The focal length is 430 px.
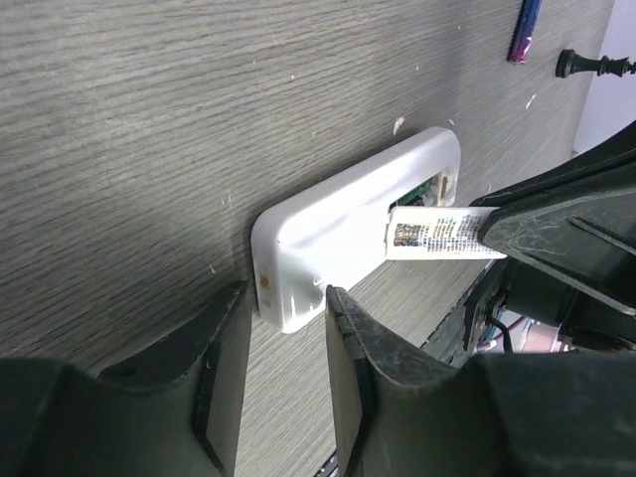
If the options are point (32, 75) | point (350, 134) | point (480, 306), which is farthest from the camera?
point (480, 306)

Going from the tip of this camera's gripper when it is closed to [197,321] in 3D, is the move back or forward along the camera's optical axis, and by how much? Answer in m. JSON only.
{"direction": "back", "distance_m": 0.045}

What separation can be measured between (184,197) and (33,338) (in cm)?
5.1

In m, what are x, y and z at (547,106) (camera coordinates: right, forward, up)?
(0.224, 0.431, 0.129)

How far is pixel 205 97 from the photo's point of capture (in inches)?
4.53

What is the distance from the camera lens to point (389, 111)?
19.4cm

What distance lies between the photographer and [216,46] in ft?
0.371

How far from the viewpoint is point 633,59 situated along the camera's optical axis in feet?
1.847

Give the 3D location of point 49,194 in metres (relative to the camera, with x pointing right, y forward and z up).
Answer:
(-0.059, 0.090, 0.010)

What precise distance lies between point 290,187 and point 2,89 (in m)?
0.093

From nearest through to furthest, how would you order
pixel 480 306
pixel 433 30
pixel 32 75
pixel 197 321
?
pixel 32 75
pixel 197 321
pixel 433 30
pixel 480 306

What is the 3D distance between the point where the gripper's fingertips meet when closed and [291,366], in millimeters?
61

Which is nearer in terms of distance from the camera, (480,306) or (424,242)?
(424,242)

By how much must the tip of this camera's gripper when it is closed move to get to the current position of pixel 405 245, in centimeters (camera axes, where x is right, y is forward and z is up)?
(4.8, 3.5, 1.6)

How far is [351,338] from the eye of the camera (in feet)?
0.307

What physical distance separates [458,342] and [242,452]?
29.3 centimetres

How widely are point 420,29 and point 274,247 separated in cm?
12.7

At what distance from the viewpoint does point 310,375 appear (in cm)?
21.2

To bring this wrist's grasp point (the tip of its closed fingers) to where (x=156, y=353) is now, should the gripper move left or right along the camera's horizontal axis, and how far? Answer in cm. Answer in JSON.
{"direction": "left", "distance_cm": 2.0}

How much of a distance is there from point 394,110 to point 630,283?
5.03 inches

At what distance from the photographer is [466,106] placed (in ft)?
0.871

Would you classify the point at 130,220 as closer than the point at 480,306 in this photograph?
Yes

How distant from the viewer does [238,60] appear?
12.0cm

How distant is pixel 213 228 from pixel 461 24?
0.586ft

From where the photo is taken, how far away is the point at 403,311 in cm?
28.9

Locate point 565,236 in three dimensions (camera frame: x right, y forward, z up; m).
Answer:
(0.104, 0.185, 0.001)

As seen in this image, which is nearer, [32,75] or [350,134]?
[32,75]
